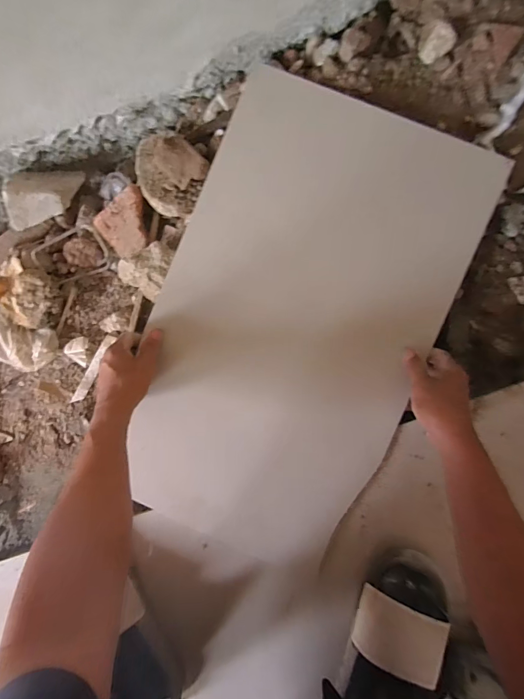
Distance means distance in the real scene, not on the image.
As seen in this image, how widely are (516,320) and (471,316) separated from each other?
5.0cm

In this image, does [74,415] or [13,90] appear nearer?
[13,90]

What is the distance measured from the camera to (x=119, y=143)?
0.527m

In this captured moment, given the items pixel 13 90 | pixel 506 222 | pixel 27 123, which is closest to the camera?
pixel 13 90

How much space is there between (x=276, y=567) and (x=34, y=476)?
0.388 m

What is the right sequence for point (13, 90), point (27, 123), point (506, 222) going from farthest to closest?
point (506, 222) → point (27, 123) → point (13, 90)

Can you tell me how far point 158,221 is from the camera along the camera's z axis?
1.726 ft

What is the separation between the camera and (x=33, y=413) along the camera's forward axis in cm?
54.0

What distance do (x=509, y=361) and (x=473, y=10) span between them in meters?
0.444

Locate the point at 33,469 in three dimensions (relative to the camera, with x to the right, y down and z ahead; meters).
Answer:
(-0.354, 0.186, 0.538)

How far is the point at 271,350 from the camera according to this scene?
1.621ft

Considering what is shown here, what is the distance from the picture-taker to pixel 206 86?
0.482 metres

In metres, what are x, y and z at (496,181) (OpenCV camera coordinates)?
(0.282, -0.203, 0.452)

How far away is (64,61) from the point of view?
0.373 m

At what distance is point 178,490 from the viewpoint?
493 mm

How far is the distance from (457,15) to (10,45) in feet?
1.714

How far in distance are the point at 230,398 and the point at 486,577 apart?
0.326 metres

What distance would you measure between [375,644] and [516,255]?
521mm

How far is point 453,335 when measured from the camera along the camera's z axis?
494 millimetres

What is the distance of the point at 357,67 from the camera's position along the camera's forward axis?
47.8 cm

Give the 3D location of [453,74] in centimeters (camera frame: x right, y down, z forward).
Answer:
(24.5, -35.3, 48.0)

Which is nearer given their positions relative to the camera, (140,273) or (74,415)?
(140,273)

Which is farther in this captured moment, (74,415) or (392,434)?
(74,415)
